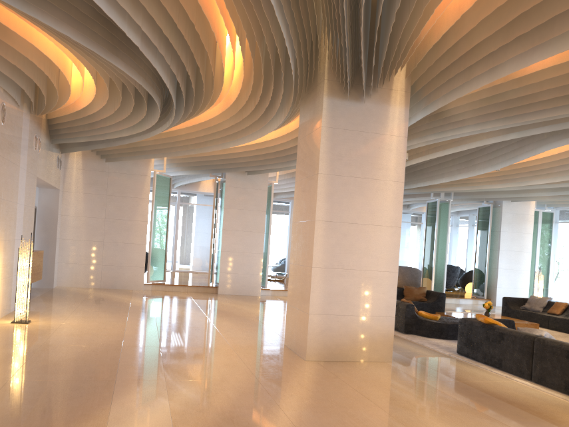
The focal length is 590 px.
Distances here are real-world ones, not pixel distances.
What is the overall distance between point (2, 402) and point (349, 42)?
4729mm

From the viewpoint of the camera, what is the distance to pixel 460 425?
16.8ft

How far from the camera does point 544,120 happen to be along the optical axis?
8201 millimetres

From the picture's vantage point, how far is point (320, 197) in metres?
7.88

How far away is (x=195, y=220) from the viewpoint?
24.7 metres

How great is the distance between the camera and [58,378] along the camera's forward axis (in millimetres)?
6077

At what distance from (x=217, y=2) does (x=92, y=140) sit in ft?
24.7

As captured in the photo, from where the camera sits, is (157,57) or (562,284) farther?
(562,284)

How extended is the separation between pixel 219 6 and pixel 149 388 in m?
4.06

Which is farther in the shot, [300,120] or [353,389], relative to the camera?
[300,120]

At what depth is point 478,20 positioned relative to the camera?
19.3ft

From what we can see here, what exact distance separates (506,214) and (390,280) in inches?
503

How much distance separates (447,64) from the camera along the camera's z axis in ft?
23.0

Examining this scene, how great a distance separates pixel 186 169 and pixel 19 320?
29.7 feet

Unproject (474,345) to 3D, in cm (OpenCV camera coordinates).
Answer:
(279, 193, 842)

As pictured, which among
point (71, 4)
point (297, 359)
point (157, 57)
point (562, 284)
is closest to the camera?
point (71, 4)

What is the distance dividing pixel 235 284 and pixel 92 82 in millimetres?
7728

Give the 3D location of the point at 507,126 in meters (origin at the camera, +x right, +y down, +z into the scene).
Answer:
(3.34, -1.31, 8.80)

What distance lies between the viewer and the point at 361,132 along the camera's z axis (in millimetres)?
8047

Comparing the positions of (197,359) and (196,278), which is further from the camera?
(196,278)

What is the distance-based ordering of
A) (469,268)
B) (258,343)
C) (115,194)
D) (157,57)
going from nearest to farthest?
(157,57) → (258,343) → (115,194) → (469,268)

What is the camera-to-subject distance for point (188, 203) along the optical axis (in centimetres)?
2453

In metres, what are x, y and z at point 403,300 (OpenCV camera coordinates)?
(2.33, 1.70, 11.34)
